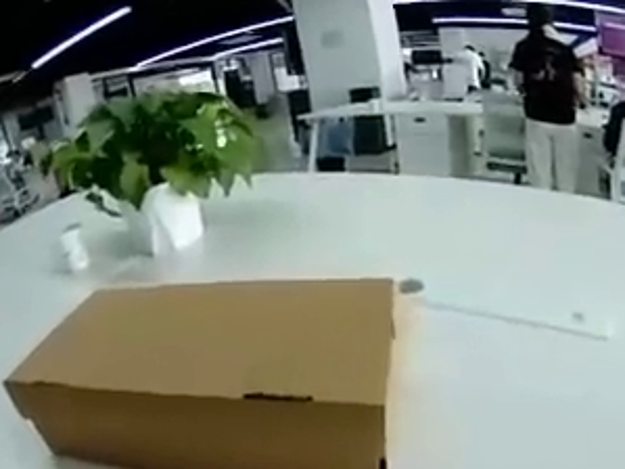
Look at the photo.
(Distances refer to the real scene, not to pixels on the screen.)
Input: Based on this photo, what's the distance between the spot at pixel (559, 444) and the spot at pixel (584, 112)? Use a full sentence.
Output: The spot at pixel (584, 112) lies at a distance from the spot at pixel (559, 444) of about 299.2 cm.
Input: Straight-line distance, the spot at pixel (506, 21) to the spot at pixel (44, 118)? Use a full sentence.
Output: The estimated distance from the spot at pixel (44, 118) to the spot at pixel (506, 21) is 692.6 cm.
Input: What's the depth to the spot at pixel (44, 118)? Use a full sentence.
Output: The camera depth at the spot at pixel (44, 118) is 558.8 cm.
Input: distance from camera to the spot at pixel (584, 112)? Use a full sentence.
Output: The spot at pixel (584, 112) sits 252.4 cm from the camera.
Input: What's the distance to the spot at pixel (594, 308) from the camera position? Use a full sentence.
Output: The estimated depth of the spot at pixel (594, 308) from the camera is 44.8 cm.
Input: Determine the distance from the spot at pixel (86, 294) to the spot at pixel (594, 308). Use a full sentence.
Output: Measured point to point, the spot at pixel (86, 294) and the spot at pixel (594, 308) are 73.3 cm apart.
Input: What is the depth value of the spot at pixel (559, 444)? Use a full sentence.
Output: The camera depth at the spot at pixel (559, 444) is 27.3 cm.
Input: Would you say the spot at pixel (506, 21) sits under 400 cm away from the camera? Yes or no?
Output: No.
